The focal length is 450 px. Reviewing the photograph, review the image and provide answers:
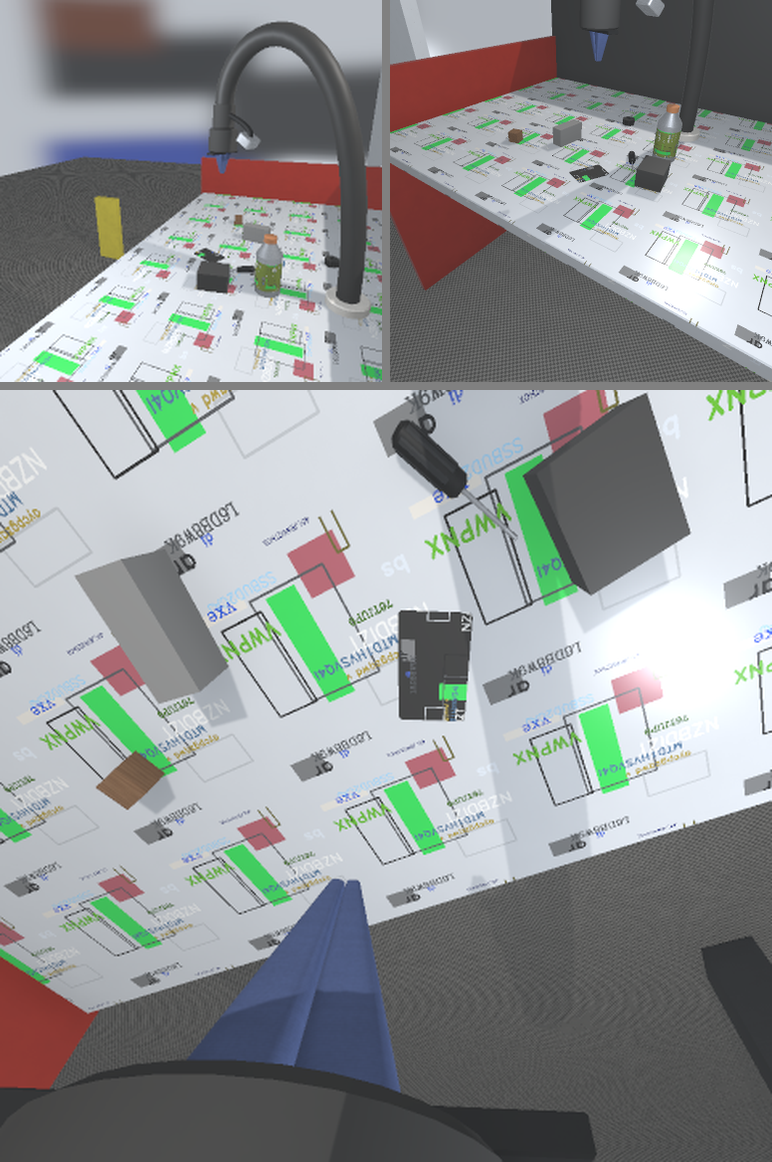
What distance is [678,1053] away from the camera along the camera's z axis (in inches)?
72.09

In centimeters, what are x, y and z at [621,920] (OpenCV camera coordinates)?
(78.5, 47.7, 142.1)

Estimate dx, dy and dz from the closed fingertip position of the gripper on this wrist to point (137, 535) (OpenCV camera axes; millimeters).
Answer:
(-152, -191, 196)

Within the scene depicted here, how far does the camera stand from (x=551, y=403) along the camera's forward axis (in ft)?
0.835

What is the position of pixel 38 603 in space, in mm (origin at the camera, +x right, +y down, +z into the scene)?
(-244, -124, 353)

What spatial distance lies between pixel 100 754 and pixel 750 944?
1.851 m

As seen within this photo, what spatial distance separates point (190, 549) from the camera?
32.1cm

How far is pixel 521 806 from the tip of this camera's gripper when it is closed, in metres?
0.315

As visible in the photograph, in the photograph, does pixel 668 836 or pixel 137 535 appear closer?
pixel 137 535

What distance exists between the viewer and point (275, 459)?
0.287 meters

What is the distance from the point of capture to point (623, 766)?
14.80 inches

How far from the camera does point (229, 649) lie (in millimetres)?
356

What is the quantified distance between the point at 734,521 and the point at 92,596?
1.333 ft

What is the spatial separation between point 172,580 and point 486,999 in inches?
70.30

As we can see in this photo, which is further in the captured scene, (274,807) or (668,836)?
(668,836)

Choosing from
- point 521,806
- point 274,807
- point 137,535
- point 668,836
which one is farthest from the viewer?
point 668,836

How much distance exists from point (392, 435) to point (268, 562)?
4.42 inches

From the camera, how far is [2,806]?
46.2cm

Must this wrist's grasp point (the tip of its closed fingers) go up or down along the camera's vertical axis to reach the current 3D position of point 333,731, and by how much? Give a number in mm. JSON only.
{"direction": "up", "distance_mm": 68}

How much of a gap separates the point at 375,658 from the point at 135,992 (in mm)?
550

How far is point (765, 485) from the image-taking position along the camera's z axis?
0.260 metres

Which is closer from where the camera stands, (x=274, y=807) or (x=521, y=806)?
(x=521, y=806)

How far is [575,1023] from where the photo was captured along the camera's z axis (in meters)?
1.758

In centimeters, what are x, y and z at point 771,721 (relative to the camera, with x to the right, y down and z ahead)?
(31.8, -4.4, 34.0)

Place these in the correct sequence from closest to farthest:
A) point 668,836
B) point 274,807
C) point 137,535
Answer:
1. point 137,535
2. point 274,807
3. point 668,836

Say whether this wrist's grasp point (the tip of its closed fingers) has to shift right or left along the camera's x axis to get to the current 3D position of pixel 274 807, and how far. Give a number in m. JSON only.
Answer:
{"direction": "left", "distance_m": 0.091}

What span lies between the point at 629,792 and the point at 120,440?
44.9 centimetres
